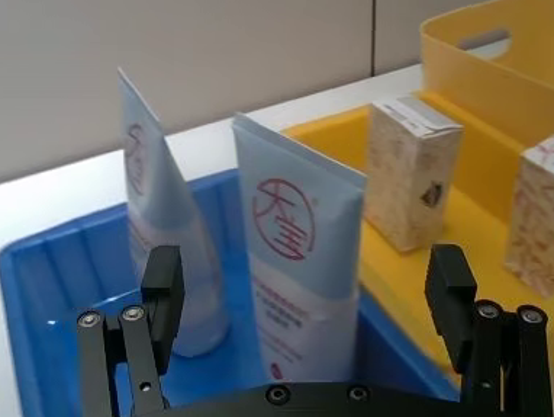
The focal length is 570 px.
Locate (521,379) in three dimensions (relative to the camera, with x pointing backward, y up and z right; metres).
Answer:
(-0.139, -0.042, 0.060)

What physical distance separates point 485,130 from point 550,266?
113mm

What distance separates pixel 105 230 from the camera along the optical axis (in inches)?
14.51

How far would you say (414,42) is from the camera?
0.650 meters

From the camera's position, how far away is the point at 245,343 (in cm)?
34.9

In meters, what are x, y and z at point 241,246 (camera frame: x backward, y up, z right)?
(-0.412, -0.027, -0.025)

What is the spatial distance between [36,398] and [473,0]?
608mm

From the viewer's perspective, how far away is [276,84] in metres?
0.598

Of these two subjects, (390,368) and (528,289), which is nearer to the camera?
(390,368)

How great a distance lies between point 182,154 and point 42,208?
0.425 ft

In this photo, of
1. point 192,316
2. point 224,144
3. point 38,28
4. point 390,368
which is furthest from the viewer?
point 224,144

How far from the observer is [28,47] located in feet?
1.494

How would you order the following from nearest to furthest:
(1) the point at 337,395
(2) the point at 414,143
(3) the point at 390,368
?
(1) the point at 337,395 < (3) the point at 390,368 < (2) the point at 414,143

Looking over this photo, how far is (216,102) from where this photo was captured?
57.5 centimetres

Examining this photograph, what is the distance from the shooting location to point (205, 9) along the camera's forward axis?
1.672ft

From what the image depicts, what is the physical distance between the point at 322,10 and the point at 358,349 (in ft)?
1.257

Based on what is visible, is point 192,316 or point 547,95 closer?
point 192,316

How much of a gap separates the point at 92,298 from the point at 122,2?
9.65 inches

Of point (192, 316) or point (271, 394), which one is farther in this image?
point (192, 316)

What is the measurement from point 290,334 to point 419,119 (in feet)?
0.563

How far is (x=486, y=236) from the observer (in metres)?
0.407

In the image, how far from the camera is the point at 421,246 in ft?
1.334

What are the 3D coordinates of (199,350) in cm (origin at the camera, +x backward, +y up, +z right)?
(-33.5, -8.3, -4.5)
